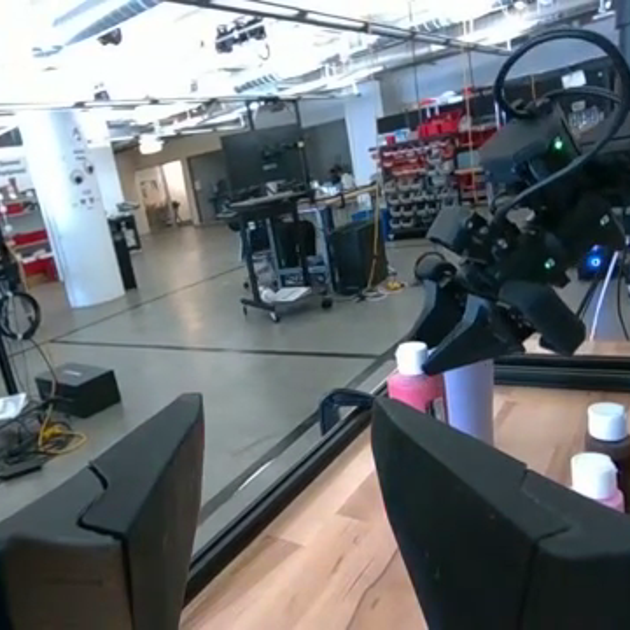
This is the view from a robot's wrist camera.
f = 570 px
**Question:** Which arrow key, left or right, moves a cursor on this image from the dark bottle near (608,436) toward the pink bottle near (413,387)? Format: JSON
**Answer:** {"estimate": "left"}

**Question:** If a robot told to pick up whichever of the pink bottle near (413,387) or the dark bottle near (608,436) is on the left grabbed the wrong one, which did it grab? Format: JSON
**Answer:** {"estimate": "the dark bottle"}

